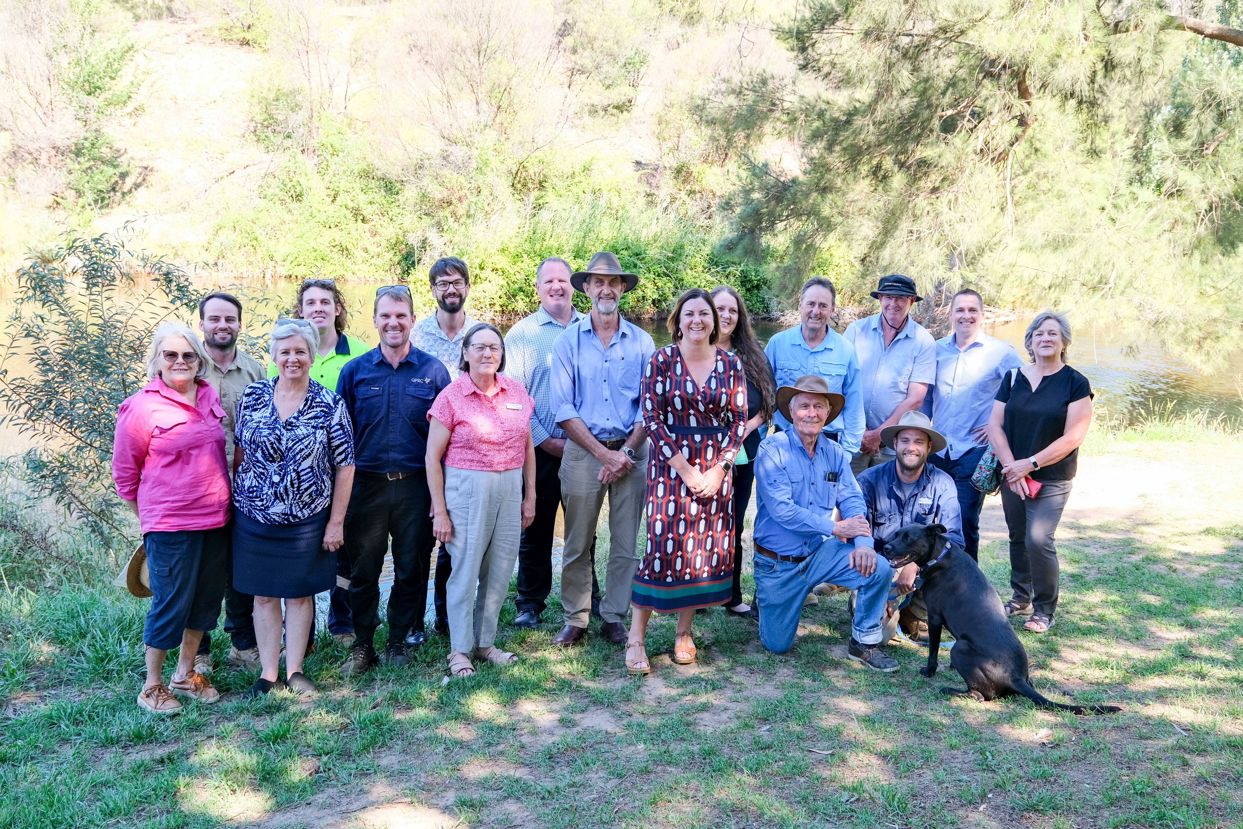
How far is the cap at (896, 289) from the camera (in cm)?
615.0
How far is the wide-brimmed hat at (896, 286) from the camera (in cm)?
615.0
